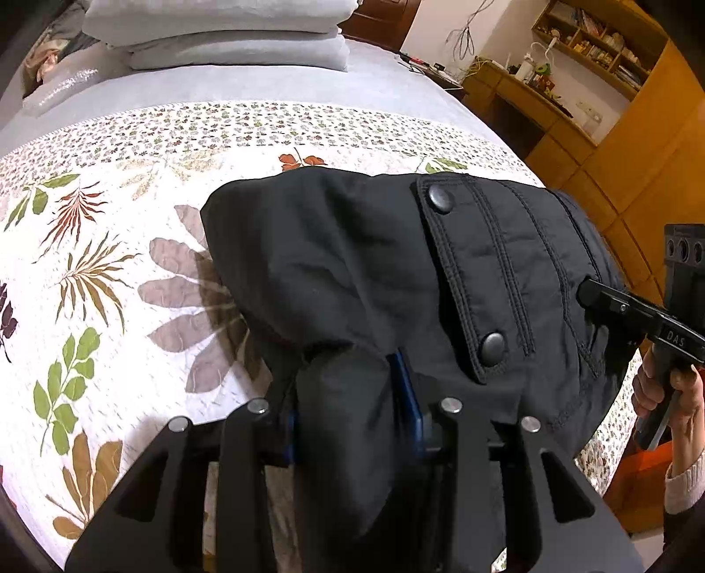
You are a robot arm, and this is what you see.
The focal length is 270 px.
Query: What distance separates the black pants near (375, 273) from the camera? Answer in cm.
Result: 12.1 cm.
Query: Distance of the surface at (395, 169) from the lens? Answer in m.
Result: 0.332 m.
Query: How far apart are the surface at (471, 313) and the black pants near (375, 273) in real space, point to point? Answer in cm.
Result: 5.0 cm.
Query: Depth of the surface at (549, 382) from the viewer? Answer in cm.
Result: 11.9 cm.
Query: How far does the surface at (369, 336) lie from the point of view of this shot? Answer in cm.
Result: 10.5 cm.
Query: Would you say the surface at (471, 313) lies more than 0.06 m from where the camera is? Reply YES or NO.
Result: YES.
